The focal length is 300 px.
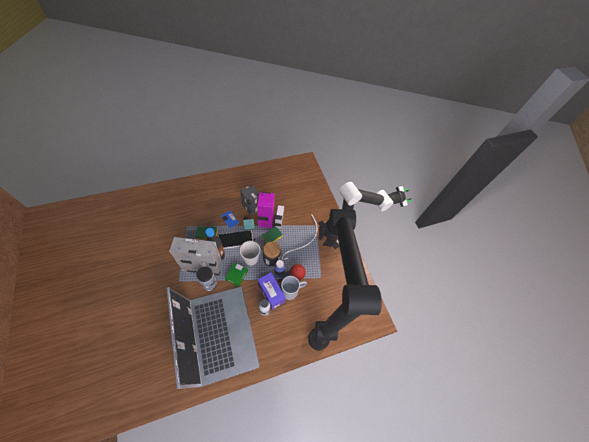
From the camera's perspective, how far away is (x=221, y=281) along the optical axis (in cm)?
128.3

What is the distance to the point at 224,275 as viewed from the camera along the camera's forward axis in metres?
1.297

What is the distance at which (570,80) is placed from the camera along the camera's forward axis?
5.423ft

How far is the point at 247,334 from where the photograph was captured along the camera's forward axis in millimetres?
1172

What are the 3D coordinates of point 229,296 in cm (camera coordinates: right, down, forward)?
(-27.3, 31.6, 124.2)

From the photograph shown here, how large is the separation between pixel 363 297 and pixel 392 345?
1697 millimetres

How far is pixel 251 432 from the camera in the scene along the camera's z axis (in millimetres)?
1755

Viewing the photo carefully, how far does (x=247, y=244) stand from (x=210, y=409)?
3.916ft

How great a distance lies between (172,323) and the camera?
0.990 metres

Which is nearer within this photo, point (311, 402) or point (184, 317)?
point (184, 317)

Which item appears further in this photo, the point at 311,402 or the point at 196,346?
the point at 311,402

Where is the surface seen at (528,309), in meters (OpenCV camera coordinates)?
(1.799, 0.681, 2.276)

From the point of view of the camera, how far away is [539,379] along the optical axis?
6.654ft

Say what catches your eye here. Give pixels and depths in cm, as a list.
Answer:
- sponge (272,235): 138.7 cm
- box (266,209): 129.4 cm
- card (230,219): 143.9 cm
- mug (291,286): 129.2 cm

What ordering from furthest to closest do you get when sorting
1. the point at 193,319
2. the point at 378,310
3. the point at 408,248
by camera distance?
the point at 408,248 → the point at 193,319 → the point at 378,310

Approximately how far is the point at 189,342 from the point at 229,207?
0.650 m

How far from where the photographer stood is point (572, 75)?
5.499 ft

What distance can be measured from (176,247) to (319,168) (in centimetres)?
88.2
